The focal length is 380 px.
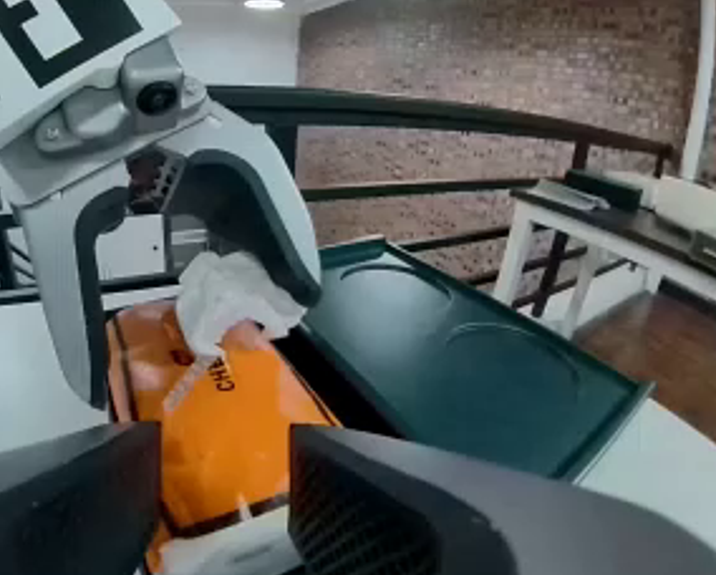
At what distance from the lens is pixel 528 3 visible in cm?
293.0

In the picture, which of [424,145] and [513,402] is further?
[424,145]

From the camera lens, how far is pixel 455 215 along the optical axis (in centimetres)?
384.2

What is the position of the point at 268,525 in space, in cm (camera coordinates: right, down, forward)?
(-2.7, 8.7, 12.6)

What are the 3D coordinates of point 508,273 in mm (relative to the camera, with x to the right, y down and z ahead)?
(467, -37, 1233)

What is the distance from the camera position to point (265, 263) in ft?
0.622

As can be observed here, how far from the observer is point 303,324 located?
237 mm

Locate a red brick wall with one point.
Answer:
(593,87)

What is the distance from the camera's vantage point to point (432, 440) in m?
0.173

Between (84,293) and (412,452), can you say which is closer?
(412,452)

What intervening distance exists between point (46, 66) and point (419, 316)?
0.249m

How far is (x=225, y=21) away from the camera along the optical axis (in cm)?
436.5

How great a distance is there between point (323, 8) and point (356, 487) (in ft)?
21.405

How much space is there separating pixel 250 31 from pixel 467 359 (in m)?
5.984

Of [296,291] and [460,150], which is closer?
[296,291]

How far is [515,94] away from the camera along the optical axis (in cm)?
327.7

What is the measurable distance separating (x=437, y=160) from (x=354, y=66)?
197.7 centimetres

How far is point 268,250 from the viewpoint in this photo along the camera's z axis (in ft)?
0.610
